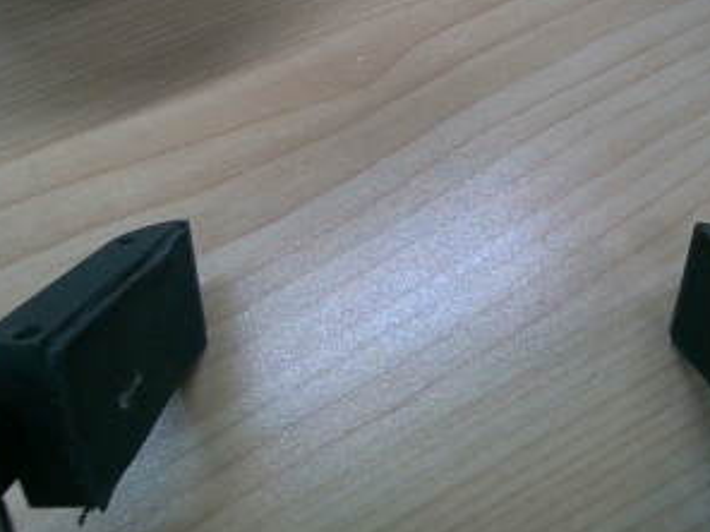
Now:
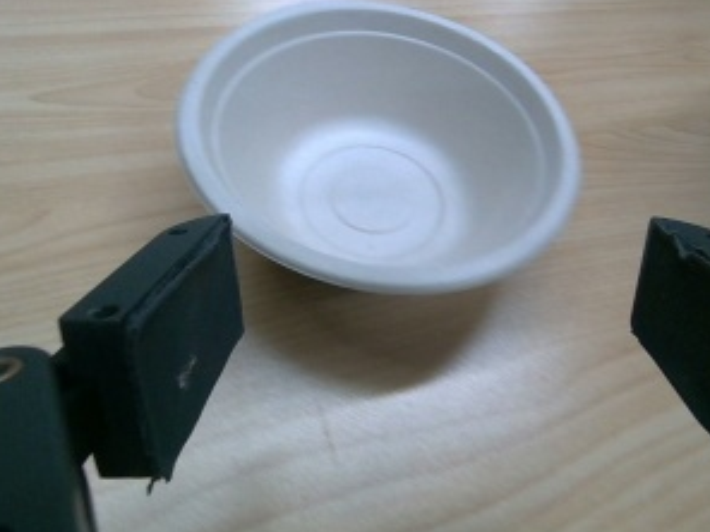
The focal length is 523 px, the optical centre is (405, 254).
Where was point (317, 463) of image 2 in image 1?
[19, 215]
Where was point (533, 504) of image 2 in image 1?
[346, 211]
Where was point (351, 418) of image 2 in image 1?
[72, 153]
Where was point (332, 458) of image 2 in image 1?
[41, 206]
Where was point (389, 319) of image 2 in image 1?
[133, 29]
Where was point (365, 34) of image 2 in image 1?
out of view
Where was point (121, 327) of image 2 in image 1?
on the gripper
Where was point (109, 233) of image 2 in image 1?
out of view
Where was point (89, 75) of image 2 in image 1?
out of view
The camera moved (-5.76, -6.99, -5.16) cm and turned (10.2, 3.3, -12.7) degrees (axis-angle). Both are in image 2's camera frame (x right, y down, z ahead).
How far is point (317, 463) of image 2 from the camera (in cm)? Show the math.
In image 1: (19, 215)
Lens distortion: small
Corrected for the turn = (19, 215) rotated by (-10.2, -3.3, 12.7) degrees = (-16, 218)
Shift in x = -16 − 317 = -333 px
Pixels from centre = -16 − 405 = -421 px
Depth = (focal length × move right − pixels from centre × move ahead) / shift = (523 × (-5.76) − (-421) × (-5.16)) / (-333) = (-3012.48 − 2172.36) / (-333) = -5184.84 / (-333) = 15.6 cm
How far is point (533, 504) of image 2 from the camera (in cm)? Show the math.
In image 1: (346, 211)
Lens distortion: small
Corrected for the turn = (346, 211) rotated by (-10.2, -3.3, 12.7) degrees = (316, 288)
Shift in x = 316 − 533 = -217 px
Pixels from centre = 316 − 405 = -89 px
Depth = (focal length × move right − pixels from centre × move ahead) / shift = (523 × (-5.76) − (-89) × (-5.16)) / (-217) = (-3012.48 − 459.24) / (-217) = -3471.72 / (-217) = 16.0 cm
